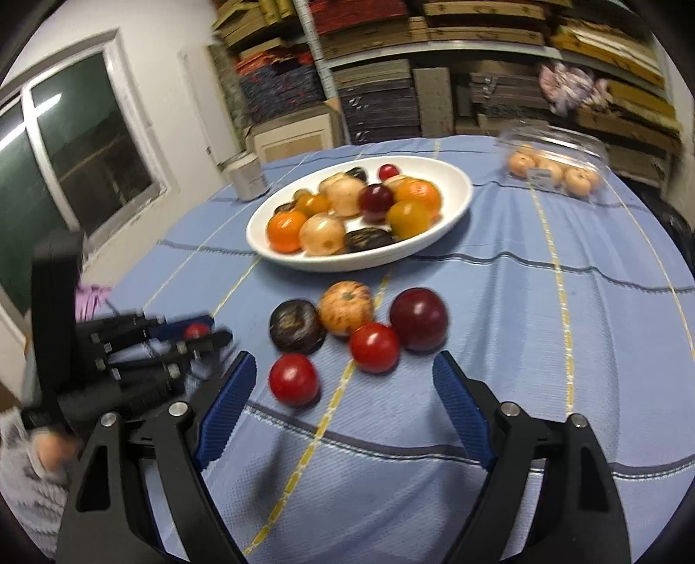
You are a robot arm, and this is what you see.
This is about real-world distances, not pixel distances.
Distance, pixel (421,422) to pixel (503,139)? Pixel (421,422) and pixel (503,139) sit about 37.2 centimeters from each other.
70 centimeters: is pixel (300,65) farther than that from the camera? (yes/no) yes
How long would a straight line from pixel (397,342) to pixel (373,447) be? Taking depth into account, pixel (397,342) and pixel (373,447) are 6.5 centimeters apart.
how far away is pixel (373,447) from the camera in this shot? From where the picture was taken, pixel (373,447) is about 12.9 centimeters away.
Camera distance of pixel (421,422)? The distance between the lens and pixel (421,422) is 13.2 centimeters.
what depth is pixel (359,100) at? The range from the camera to pixel (359,100) is 111.5 centimeters.
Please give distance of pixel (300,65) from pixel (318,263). The segment joining pixel (300,65) and pixel (318,263) has a length of 163.7 centimeters.
